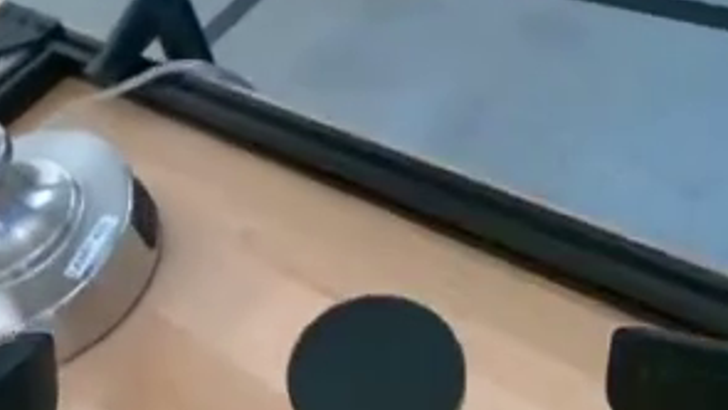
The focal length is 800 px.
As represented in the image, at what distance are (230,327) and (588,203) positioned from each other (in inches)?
46.83

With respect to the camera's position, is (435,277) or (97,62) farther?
(97,62)

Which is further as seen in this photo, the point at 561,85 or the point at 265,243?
the point at 561,85

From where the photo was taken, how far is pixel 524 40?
175.5 centimetres

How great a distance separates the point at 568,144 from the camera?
1.54m

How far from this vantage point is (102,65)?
443 millimetres

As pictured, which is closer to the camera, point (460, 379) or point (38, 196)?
point (460, 379)

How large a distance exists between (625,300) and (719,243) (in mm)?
1129

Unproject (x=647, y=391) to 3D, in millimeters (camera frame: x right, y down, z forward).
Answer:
(35, 23, 104)

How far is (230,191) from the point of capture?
0.40 metres

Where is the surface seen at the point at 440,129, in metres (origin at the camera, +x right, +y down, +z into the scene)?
(0.146, -0.149, 1.631)

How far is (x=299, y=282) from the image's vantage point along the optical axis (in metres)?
0.35

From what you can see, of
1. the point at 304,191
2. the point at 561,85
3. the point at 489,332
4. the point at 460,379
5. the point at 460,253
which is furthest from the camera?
the point at 561,85

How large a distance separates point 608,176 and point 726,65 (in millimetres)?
351

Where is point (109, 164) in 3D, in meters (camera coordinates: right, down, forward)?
(-0.121, -0.019, 0.371)

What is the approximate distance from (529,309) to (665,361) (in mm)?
233

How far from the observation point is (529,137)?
1577 millimetres

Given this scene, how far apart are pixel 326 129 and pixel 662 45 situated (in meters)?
1.44

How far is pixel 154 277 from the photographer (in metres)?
0.37

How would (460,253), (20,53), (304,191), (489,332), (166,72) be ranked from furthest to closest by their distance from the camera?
1. (20,53)
2. (166,72)
3. (304,191)
4. (460,253)
5. (489,332)

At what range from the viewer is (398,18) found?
189.0 cm

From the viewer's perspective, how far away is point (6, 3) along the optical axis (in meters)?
0.52

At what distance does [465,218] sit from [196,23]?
0.775ft
